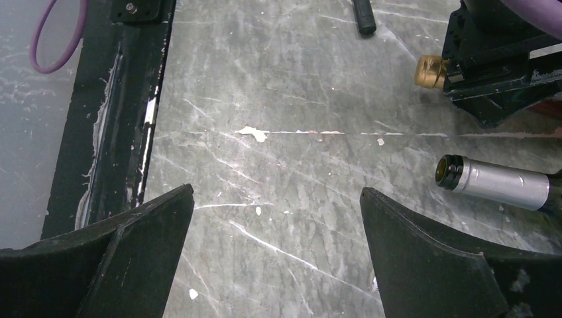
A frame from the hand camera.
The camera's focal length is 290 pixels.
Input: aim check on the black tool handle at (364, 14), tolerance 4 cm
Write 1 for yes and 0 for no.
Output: 0
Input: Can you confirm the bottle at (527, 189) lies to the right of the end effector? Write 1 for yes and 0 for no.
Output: 1
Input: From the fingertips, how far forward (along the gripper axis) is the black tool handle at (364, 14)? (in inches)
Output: About 9.3 in along the axis.
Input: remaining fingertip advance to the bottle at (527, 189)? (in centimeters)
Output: 3.2 cm from the fingertips.
